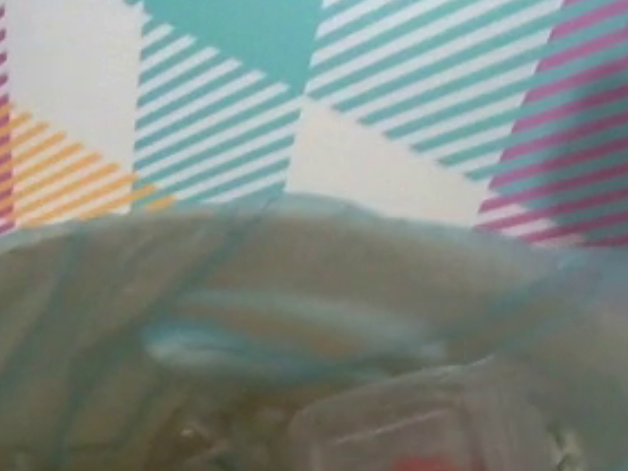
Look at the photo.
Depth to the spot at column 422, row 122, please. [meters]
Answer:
Maybe 0.353 m.
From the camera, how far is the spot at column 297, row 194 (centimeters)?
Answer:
I'd estimate 40.5 cm.
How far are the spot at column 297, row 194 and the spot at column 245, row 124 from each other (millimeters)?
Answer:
Around 38 mm.
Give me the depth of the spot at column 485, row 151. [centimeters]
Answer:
The depth is 34.3 cm.
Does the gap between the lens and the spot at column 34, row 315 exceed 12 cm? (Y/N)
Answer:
Y
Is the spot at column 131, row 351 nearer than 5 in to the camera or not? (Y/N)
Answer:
N
